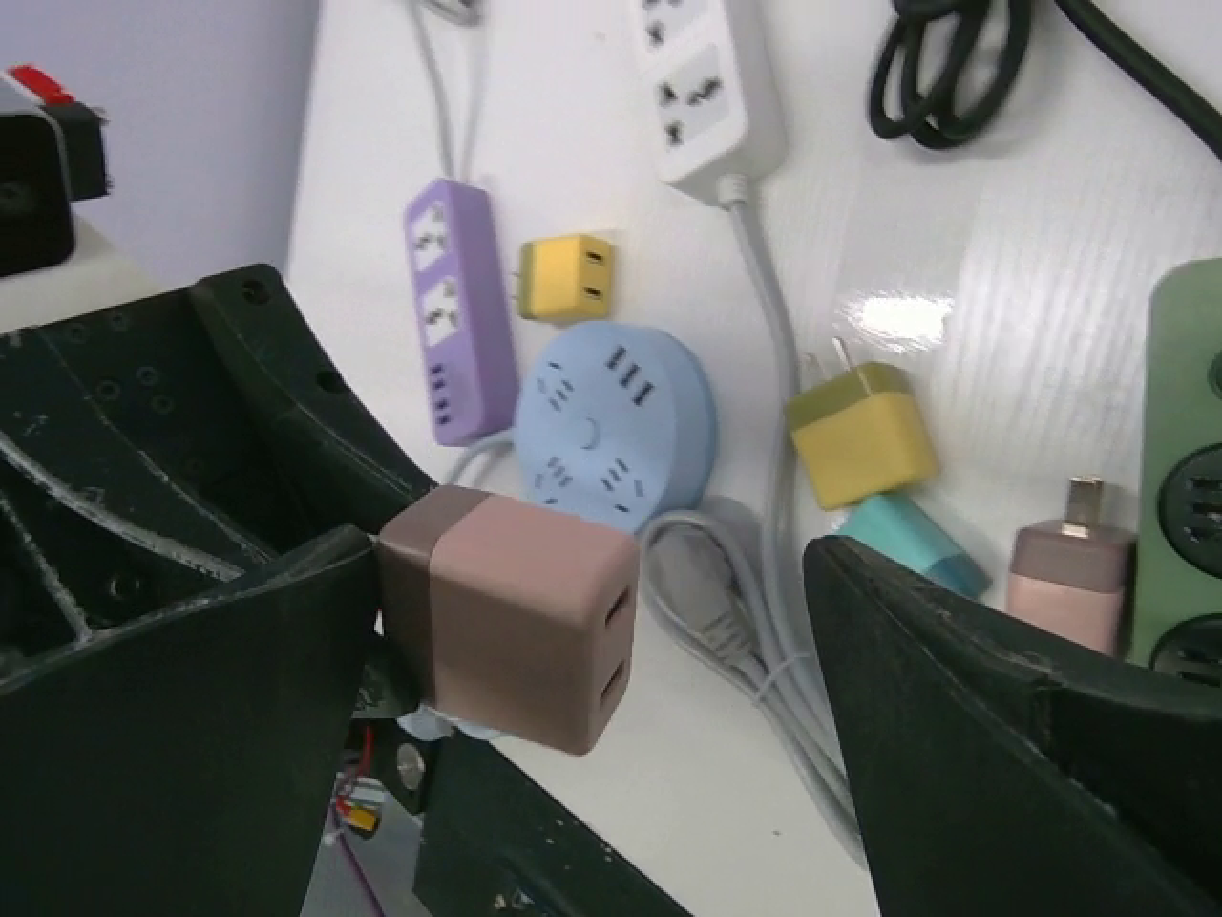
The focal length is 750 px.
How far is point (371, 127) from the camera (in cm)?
56.7
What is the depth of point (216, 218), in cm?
66.5
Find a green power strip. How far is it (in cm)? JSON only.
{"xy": [1180, 459], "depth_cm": 19.8}
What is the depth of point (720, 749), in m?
0.332
